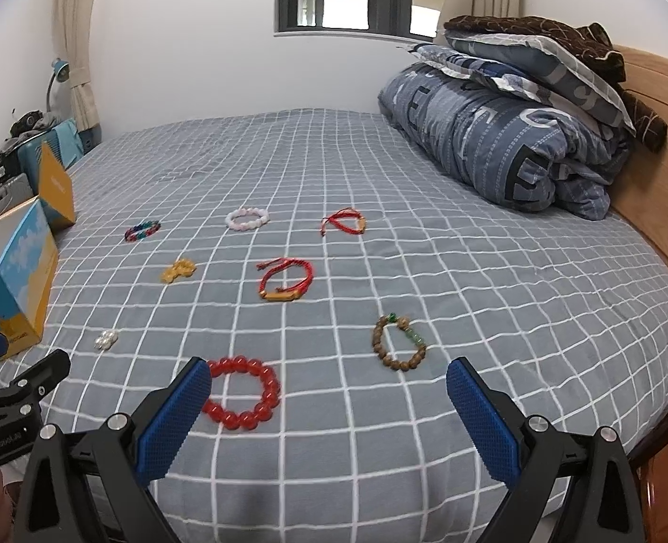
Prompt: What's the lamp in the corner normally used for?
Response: It's used to light up a space, such as a desk or bedside.

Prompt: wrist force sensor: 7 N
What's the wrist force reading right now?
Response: 7 N

Prompt: Would you say the point at (210, 401) sits under 330 millimetres away from the camera?
Response: Yep.

Prompt: Find the depth of the folded blue-grey lettered quilt near (489, 137). I need it in mm. Reply in plain English.
Response: Measured from the camera, the folded blue-grey lettered quilt near (489, 137) is 486 millimetres away.

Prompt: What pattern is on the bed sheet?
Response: White grid lines on grey

Prompt: How far does the point at (118, 314) lie from the point of view of this shot? I need it in mm. Reply in plain English.
Response: The camera sees the point at (118, 314) at a depth of 267 millimetres.

Prompt: what is distance between the point at (342, 334) and the folded blue-grey lettered quilt near (489, 137)
I need it in mm. Reply in plain English.
Response: The estimated distance from the folded blue-grey lettered quilt near (489, 137) to the point at (342, 334) is 501 millimetres.

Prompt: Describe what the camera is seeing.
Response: Two gripper jaws with blue pads face a bed with several bracelets and small trinkets laid out on it, with folded bedding and pillows piled behind.

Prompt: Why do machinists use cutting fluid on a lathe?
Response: It cools and lubricates the cut, so the tool lasts longer and the finish is better.

